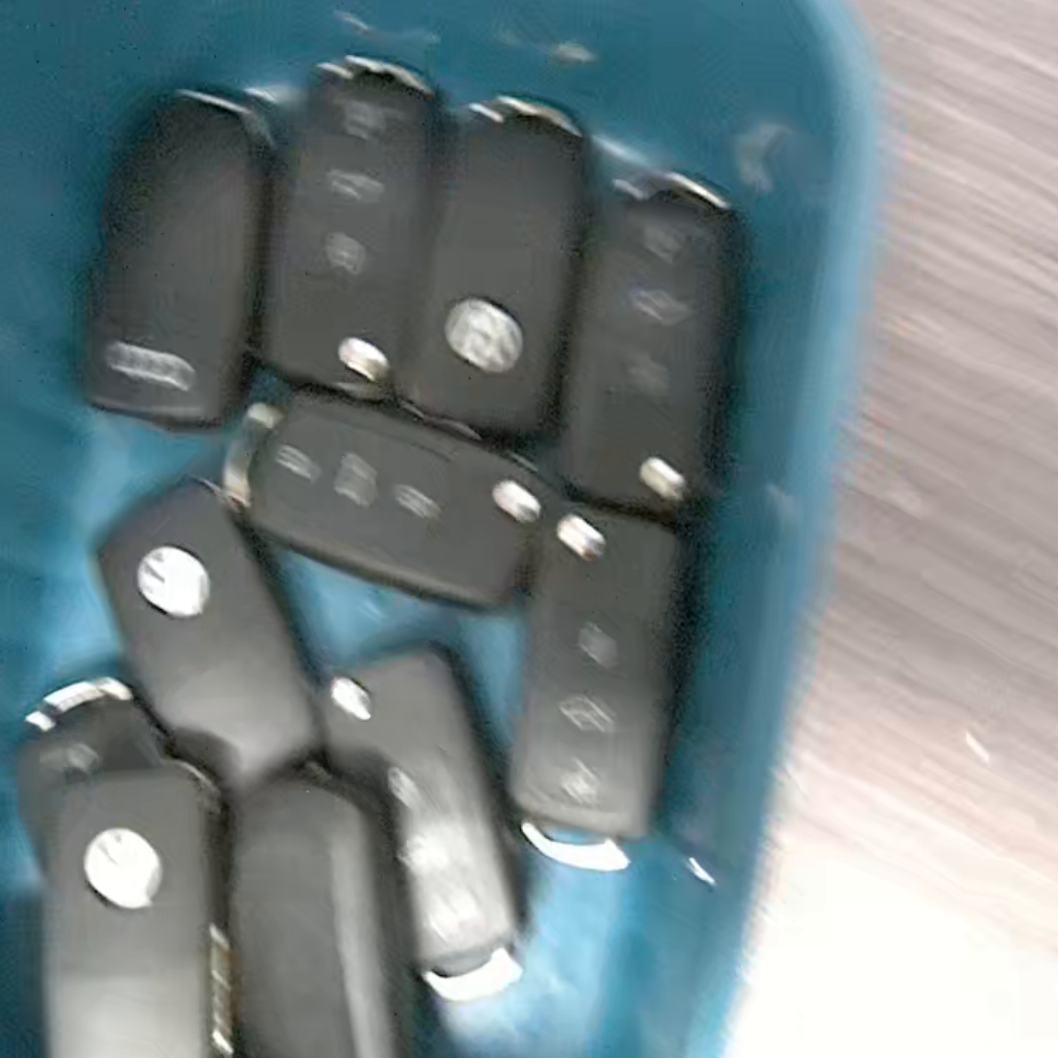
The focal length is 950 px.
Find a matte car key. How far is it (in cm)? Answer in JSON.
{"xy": [478, 376], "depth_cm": 19.9}
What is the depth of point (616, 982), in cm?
20.7
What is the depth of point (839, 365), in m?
0.146
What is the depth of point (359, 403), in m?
0.200
